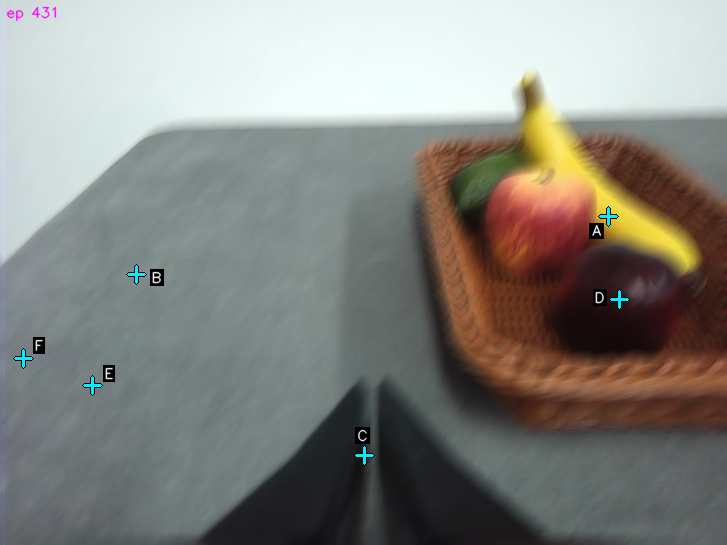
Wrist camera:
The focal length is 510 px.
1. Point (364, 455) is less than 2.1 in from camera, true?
No
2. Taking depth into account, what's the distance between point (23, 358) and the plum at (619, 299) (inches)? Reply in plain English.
Estimated: 13.2 in.
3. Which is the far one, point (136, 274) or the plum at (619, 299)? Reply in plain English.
Point (136, 274) is further.
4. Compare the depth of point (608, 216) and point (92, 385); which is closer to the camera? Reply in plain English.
That would be point (92, 385).
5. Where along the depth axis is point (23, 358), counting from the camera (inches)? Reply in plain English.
Around 12.2 in.
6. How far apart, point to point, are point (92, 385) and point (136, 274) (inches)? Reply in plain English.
Around 4.6 in.
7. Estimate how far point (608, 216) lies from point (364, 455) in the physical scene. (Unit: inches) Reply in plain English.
Somewhere around 12.0 in.
